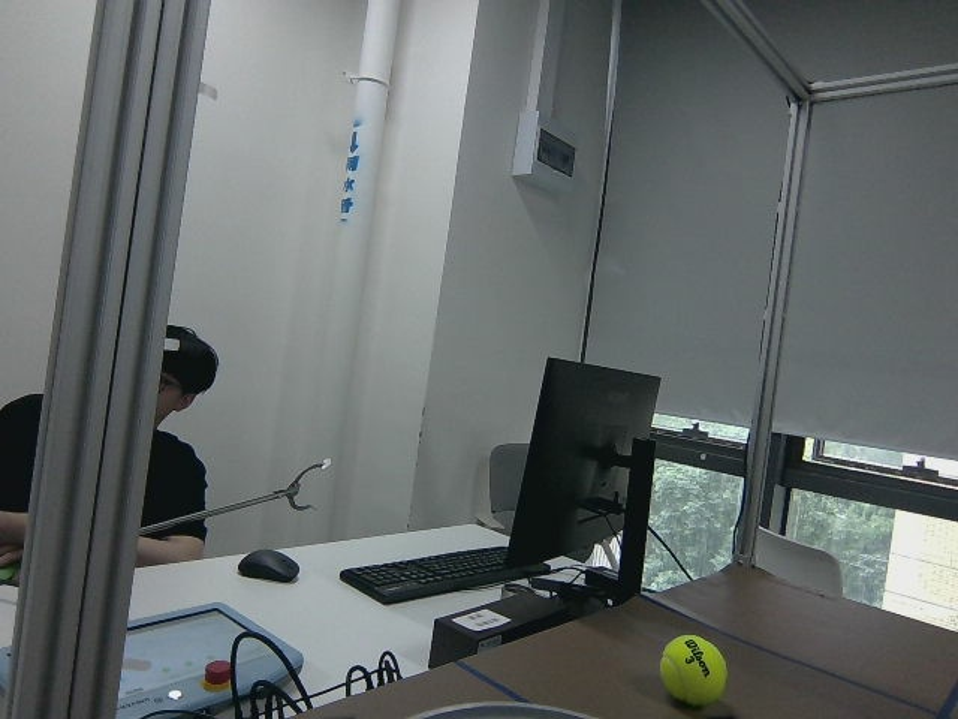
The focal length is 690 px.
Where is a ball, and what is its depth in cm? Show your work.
Position in the image: (693, 670)
Opposite edges: (660, 671), (726, 671)
Apparent size = 726 - 660 = 66 px
Real size ~ 6.7 cm
Depth = focal length * real size / apparent size = 690 * 6.7 / 66 = 70.0 cm
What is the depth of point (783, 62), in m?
1.351
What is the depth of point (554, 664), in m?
0.787
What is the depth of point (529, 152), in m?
2.906
